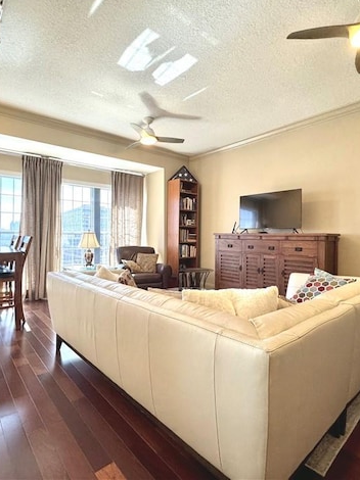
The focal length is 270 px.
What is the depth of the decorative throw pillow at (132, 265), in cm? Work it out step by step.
Edge pixels: (123, 266), (140, 266)
True size ~ 29.8 cm
Apparent size = 140 - 123 = 17 px
Depth = focal length * true size / apparent size = 270 * 29.8 / 17 = 473.3 cm
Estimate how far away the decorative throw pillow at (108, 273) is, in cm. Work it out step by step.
Edge pixels: (96, 270), (119, 277)
True size ~ 21.3 cm
Apparent size = sqrt((119 - 96)**2 + (277 - 270)**2) = 24 px
Depth = focal length * true size / apparent size = 270 * 21.3 / 24 = 239.6 cm
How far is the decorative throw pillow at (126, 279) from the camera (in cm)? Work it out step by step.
Edge pixels: (122, 270), (137, 287)
True size ~ 19.5 cm
Apparent size = sqrt((137 - 122)**2 + (287 - 270)**2) = 23 px
Depth = focal length * true size / apparent size = 270 * 19.5 / 23 = 228.9 cm
